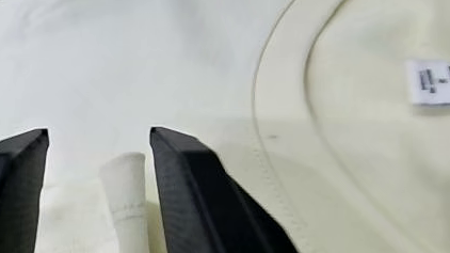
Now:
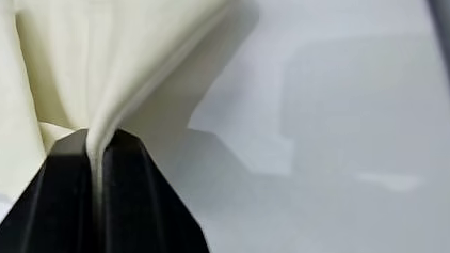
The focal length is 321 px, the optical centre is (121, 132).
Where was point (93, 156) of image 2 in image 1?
out of view
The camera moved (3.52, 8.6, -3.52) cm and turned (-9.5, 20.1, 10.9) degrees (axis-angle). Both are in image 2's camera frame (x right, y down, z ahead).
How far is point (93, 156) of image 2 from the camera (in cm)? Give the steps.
Same point in image 1: out of view, so can't triangulate
Depth ≈ 7.6 cm
